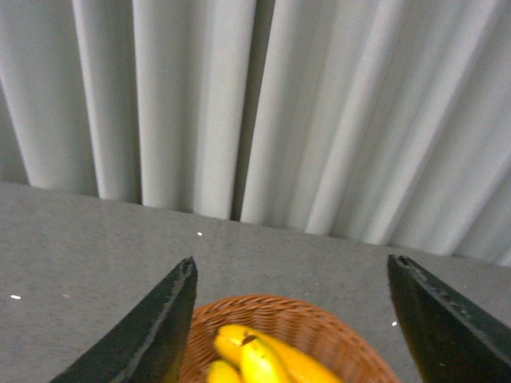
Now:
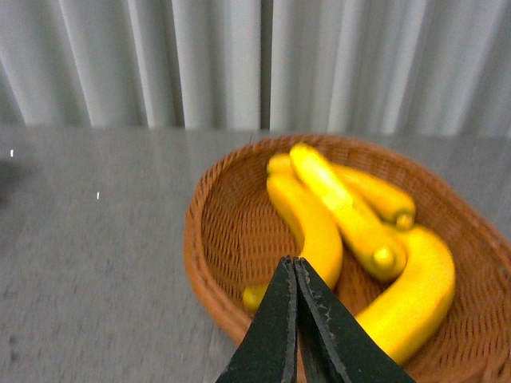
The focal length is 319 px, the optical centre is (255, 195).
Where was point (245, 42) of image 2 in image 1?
[222, 131]
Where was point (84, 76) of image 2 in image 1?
[23, 135]
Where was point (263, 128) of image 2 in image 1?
[232, 220]
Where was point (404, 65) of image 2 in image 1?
[401, 183]
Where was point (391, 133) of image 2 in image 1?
[375, 243]
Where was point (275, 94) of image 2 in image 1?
[250, 189]
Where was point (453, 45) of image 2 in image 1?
[459, 170]
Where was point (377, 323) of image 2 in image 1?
out of view
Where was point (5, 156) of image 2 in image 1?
out of view
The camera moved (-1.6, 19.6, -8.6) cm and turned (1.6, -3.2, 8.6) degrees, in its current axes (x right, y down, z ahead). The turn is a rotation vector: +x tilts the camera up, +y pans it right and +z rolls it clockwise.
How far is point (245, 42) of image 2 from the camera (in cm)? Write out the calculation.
In image 1: (222, 131)
Lens distortion: small
Without the rotation = (222, 131) rotated by (-1.6, 3.2, -8.6) degrees = (232, 145)
Parallax in y = 145 − 42 = 103 px
Pixels from centre = 145 − 195 = -50 px
Depth = (focal length × move down − pixels from centre × move ahead) ÷ parallax = (319 × 19.6 − (-50) × (-8.6)) ÷ 103 = (6252.4 − 430) ÷ 103 = 5822.4 ÷ 103 = 56.5 cm
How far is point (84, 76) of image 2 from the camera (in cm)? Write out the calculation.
In image 1: (23, 135)
Lens distortion: small
Without the rotation = (23, 135) rotated by (-1.6, 3.2, -8.6) degrees = (45, 179)
Parallax in y = 179 − 76 = 103 px
Pixels from centre = 179 − 195 = -16 px
Depth = (focal length × move down − pixels from centre × move ahead) ÷ parallax = (319 × 19.6 − (-16) × (-8.6)) ÷ 103 = (6252.4 − 137.6) ÷ 103 = 6114.8 ÷ 103 = 59.4 cm
